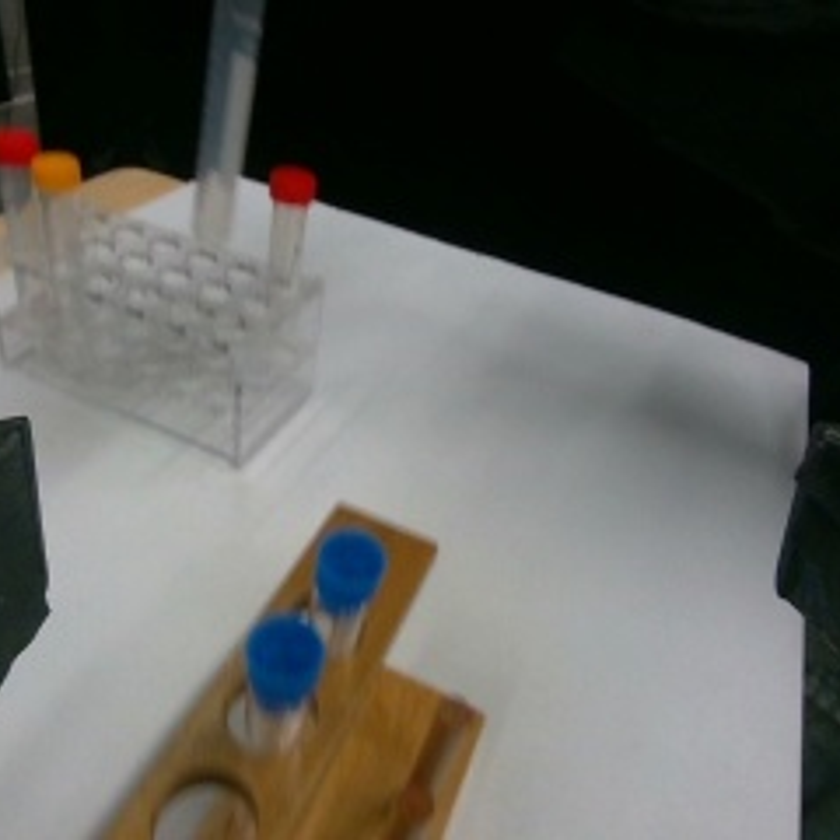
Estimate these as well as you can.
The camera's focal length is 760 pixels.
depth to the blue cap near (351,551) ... 179mm
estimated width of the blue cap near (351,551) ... 14mm
